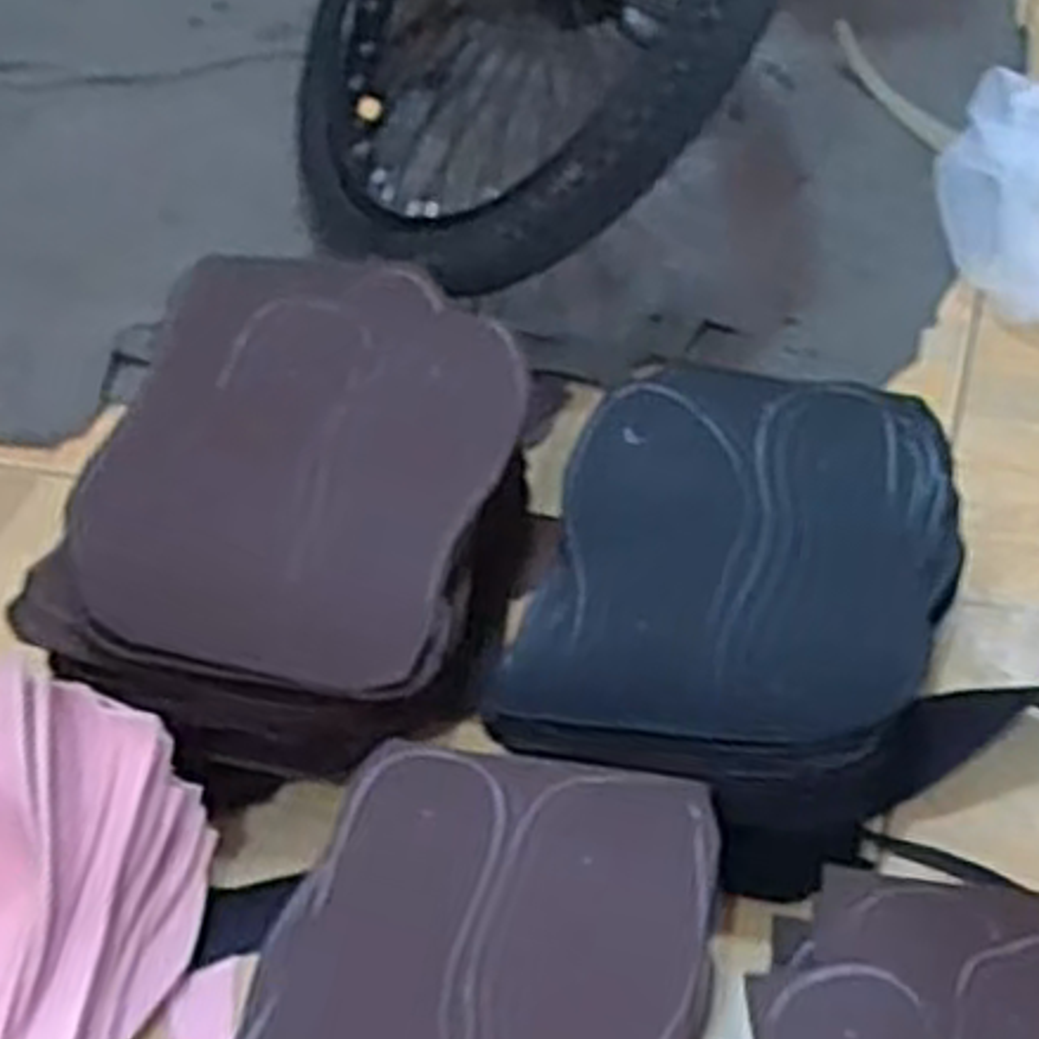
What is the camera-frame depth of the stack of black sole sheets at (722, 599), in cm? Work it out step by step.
Edge pixels: (909, 397), (731, 894)
Actual size across the view ≈ 27.6 cm
Size in the image = √((909 - 731)² + (894 - 397)²) = 528 px
Focal length ≈ 1500 px
Depth = focal length · actual size / size in the image = 1500 · 27.6 / 528 = 78.4 cm
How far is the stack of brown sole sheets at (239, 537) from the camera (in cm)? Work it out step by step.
Edge pixels: (479, 313), (213, 813)
Actual size across the view ≈ 30.4 cm
Size in the image = √((479 - 213)² + (813 - 313)²) = 566 px
Depth = focal length · actual size / size in the image = 1500 · 30.4 / 566 = 80.6 cm
